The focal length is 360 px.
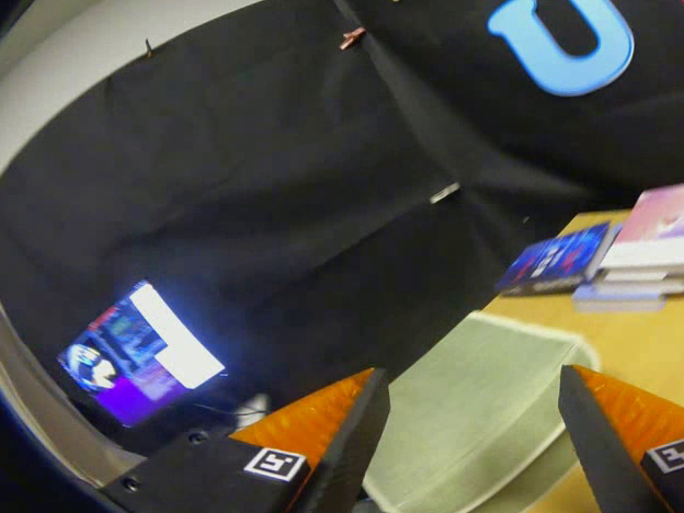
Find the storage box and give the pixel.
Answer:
(476, 417)

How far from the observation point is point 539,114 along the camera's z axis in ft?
2.461

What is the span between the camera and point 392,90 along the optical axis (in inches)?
44.14

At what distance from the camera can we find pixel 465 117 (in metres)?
1.001

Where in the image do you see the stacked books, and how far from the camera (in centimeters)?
(657, 240), 38.5 centimeters

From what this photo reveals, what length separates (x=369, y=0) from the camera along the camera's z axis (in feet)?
3.150

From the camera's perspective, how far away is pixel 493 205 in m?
1.093

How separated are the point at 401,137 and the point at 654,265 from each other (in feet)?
3.111

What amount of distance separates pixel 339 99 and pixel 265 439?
3.940ft

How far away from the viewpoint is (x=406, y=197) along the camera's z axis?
3.713 feet

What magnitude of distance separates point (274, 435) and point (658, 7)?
2.674ft

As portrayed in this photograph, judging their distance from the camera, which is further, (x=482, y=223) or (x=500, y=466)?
(x=482, y=223)

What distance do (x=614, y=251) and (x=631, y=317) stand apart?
12.9 cm

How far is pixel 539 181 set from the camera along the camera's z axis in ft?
3.073

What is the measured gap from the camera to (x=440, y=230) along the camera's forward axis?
1.135m

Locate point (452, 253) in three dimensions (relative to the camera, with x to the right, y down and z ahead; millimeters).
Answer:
(356, -9, 1133)

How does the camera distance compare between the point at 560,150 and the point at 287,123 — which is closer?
the point at 560,150

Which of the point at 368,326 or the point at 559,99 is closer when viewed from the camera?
the point at 559,99

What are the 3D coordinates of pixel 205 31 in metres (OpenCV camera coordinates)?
(-0.605, -0.868, 1.002)
